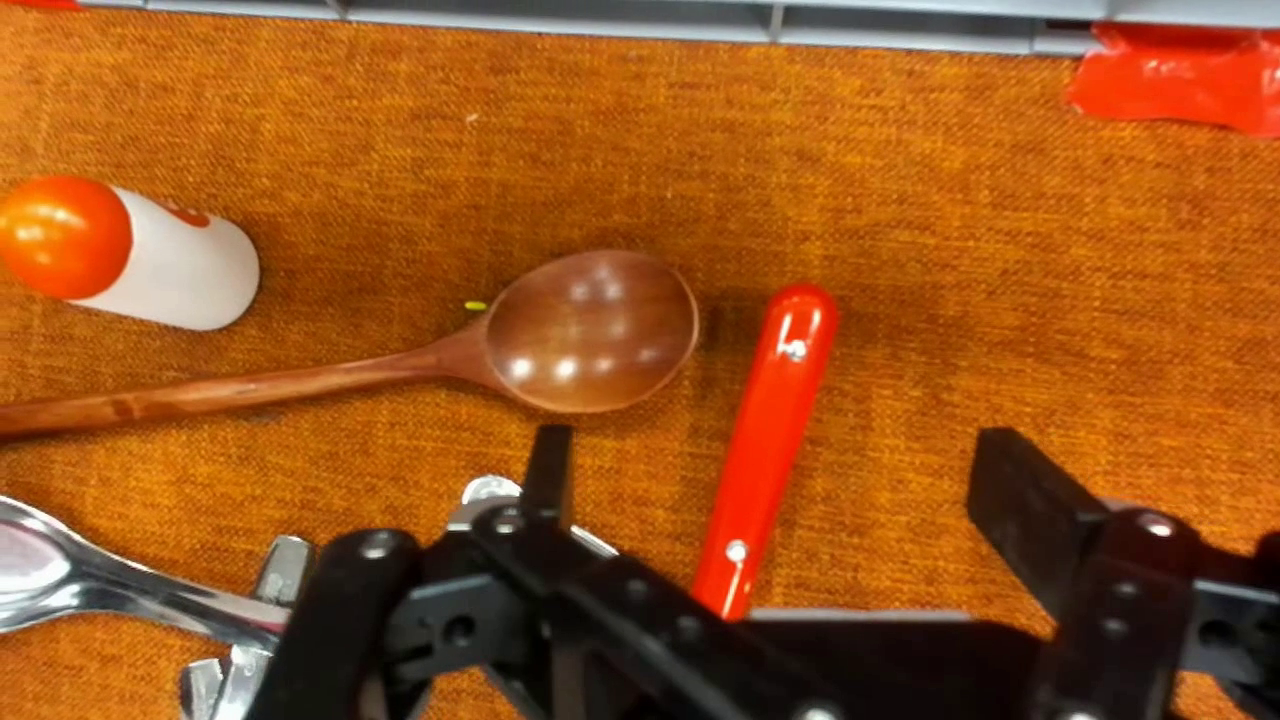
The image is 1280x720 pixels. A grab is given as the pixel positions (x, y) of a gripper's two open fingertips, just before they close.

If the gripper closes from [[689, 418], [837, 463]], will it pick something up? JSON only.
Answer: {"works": true}

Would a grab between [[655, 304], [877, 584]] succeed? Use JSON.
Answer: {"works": false, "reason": "blocked"}

